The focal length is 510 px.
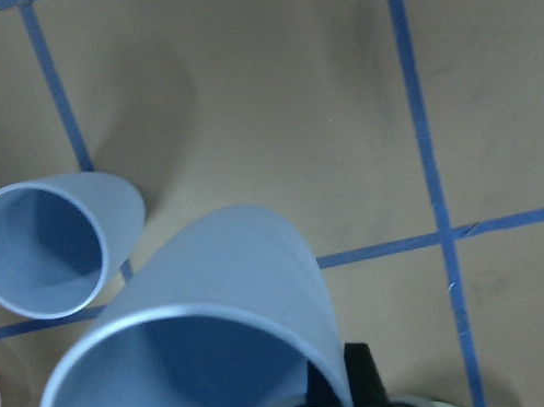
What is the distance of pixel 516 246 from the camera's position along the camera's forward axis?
36.6 centimetres

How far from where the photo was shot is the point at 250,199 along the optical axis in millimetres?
378

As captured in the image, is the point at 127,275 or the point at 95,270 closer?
the point at 95,270

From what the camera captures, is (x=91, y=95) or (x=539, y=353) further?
(x=539, y=353)

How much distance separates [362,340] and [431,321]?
5.6 cm

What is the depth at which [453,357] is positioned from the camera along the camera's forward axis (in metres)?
0.400

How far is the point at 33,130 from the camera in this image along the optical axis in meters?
0.380

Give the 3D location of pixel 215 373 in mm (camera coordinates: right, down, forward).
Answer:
(-21, 64, 194)

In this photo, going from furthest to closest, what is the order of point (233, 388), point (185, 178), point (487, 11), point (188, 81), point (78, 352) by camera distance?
point (185, 178), point (188, 81), point (487, 11), point (233, 388), point (78, 352)

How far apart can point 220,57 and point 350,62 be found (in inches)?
3.49

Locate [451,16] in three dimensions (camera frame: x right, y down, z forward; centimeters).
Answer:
(11.6, -12.1, 32.2)

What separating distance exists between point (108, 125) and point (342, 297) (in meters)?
0.216

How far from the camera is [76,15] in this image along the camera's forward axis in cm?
35.0

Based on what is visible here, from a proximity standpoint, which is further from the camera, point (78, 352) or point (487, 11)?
point (487, 11)

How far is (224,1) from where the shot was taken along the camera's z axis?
1.102 feet

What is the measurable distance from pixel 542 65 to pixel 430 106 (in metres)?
0.076

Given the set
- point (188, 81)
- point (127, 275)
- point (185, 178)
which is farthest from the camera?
point (127, 275)

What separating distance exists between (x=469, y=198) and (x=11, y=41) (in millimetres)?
340

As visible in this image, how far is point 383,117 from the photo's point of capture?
347 millimetres

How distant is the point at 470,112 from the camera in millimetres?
340

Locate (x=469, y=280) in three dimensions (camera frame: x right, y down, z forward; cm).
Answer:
(14.9, 5.8, 37.8)

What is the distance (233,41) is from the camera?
343mm

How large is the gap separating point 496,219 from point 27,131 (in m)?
0.347
